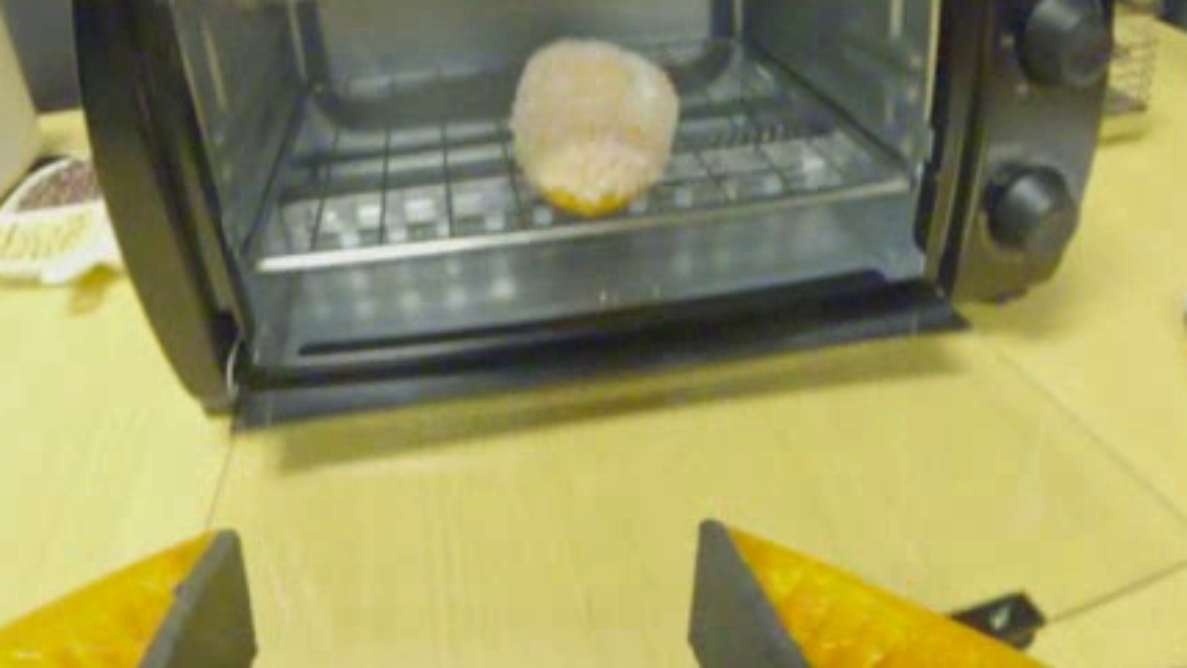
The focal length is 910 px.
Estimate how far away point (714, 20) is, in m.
0.514
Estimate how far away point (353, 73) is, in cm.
49.8
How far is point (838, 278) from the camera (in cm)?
31.6
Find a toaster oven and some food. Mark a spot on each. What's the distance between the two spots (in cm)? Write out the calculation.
Toaster oven: pixel (863, 1), depth ≈ 33.6 cm
Food: pixel (592, 98), depth ≈ 29.5 cm
Difference across the image ≈ 13.0 cm
Depth difference = 33.6 − 29.5 = 4.1 cm
Distance = √(difference across the image² + depth difference²) = √(13.0² + 4.1²) = 13.6 cm
